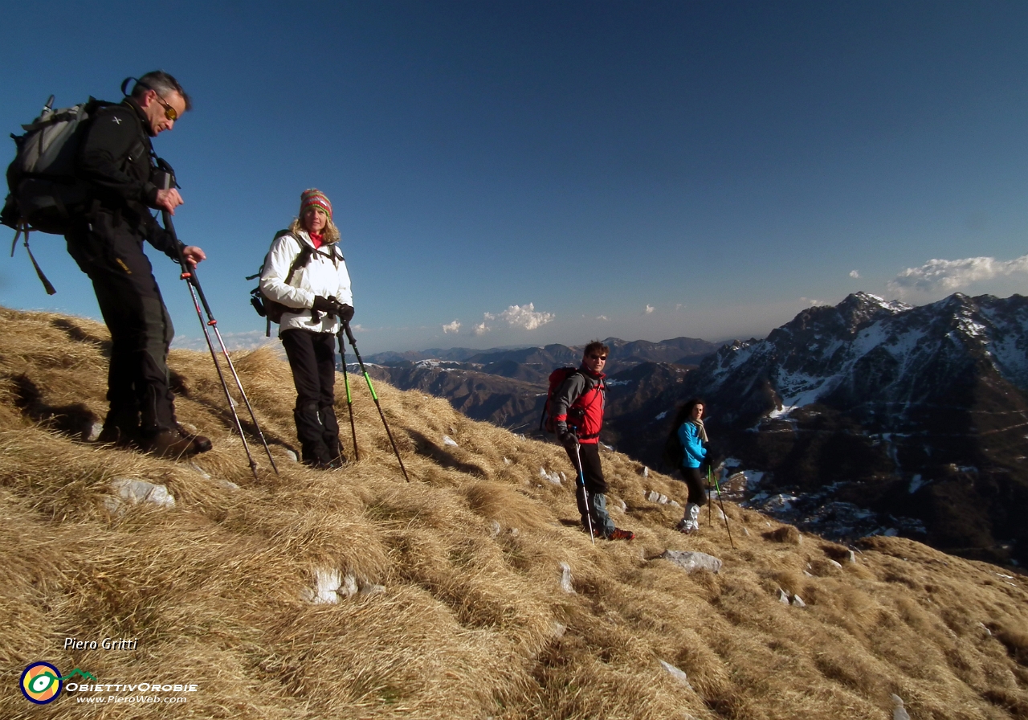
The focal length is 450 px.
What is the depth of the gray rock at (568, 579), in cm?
530.9
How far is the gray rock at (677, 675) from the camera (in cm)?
419.5
